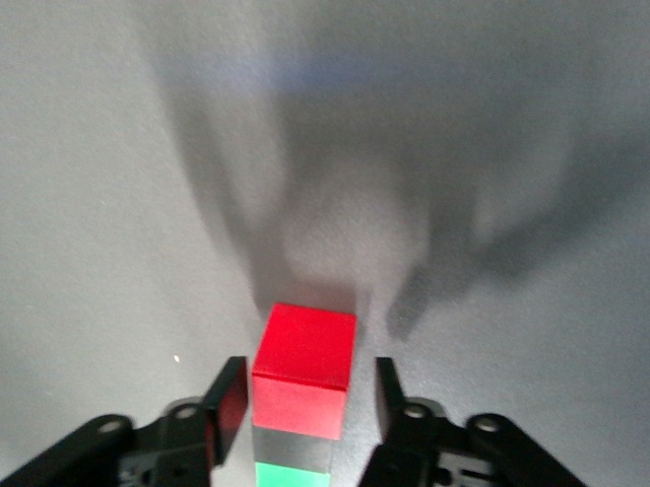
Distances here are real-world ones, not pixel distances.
distance pixel (471, 368) to pixel (247, 391) ... 94 millimetres.
spatial distance pixel (392, 15) to pixel (289, 28) ... 26 millimetres.
farther from lens, pixel (215, 153) or pixel (142, 397) ... Pixel (142, 397).
range pixel (142, 397) to pixel (215, 153) ... 158 millimetres.
